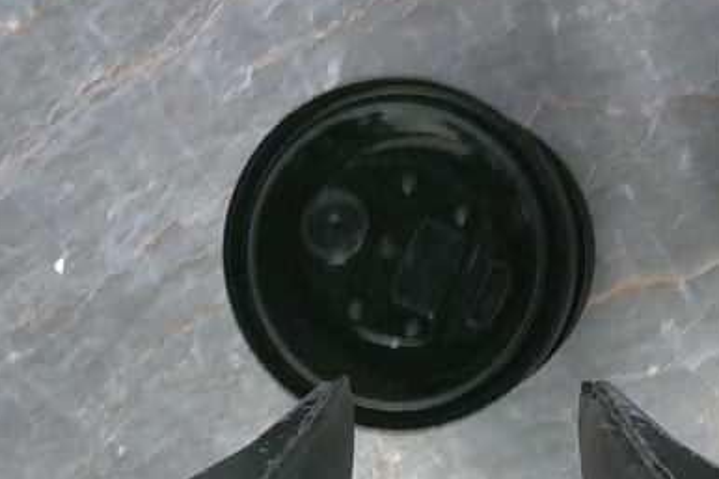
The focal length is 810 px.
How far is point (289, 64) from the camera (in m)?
0.285
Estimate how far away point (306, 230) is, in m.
0.221
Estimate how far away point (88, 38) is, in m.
0.298
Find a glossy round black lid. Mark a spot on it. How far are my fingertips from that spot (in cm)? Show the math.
Where the fingertips would meet: at (464, 397), depth ≈ 15.0 cm
Glossy round black lid: at (408, 224), depth ≈ 22.2 cm
Forward = object depth - fingertip depth = 22.2 - 15.0 = 7.2 cm
Right of the fingertips ≈ -1.6 cm
Down from the fingertips ≈ -3.9 cm
Distance = sqrt(forward^2 + right^2 + down^2) = sqrt(7.2^2 + (-1.6)^2 + (-3.9)^2) = 8.3 cm
